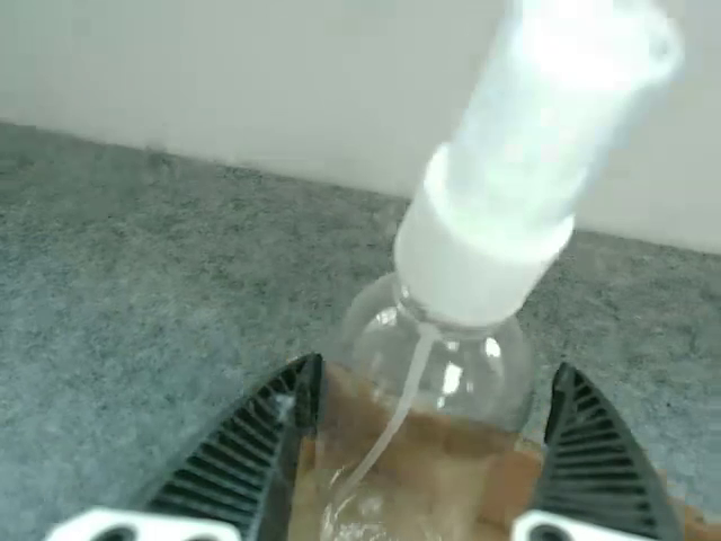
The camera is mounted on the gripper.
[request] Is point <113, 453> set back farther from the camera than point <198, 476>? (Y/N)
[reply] Y
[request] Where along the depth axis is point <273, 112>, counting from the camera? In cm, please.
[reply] approximately 28.5 centimeters
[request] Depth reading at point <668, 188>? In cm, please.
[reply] approximately 25.5 centimeters
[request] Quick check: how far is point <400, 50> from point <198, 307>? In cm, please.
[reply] approximately 15.4 centimeters
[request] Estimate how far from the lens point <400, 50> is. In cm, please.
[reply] approximately 24.6 centimeters
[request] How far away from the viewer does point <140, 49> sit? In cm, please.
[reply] approximately 28.1 centimeters
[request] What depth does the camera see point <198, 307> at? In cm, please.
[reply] approximately 22.3 centimeters
